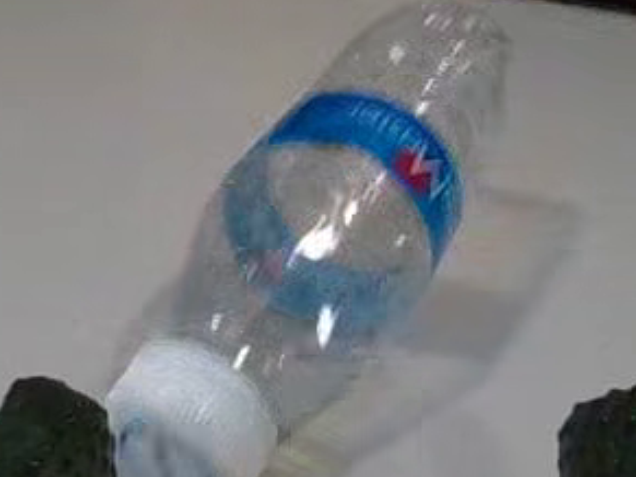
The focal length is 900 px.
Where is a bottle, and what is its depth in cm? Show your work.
Position in the image: (328, 228)
Edge pixels: (211, 204), (395, 327)
Size in pixels = √((395 − 211)² + (327 − 204)²) = 221 px
Actual size ≈ 4.7 cm
Depth = focal length × actual size / size in pixels = 900 × 4.7 / 221 = 19.1 cm
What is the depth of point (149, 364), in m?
0.166
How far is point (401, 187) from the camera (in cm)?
17.9
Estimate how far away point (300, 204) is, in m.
0.177
